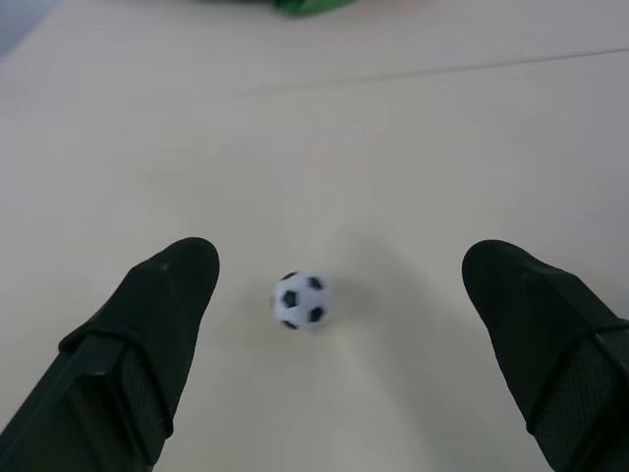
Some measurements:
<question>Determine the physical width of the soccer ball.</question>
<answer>I'd estimate 22 mm.</answer>
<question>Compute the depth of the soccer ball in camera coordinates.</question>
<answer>144 mm or so.</answer>
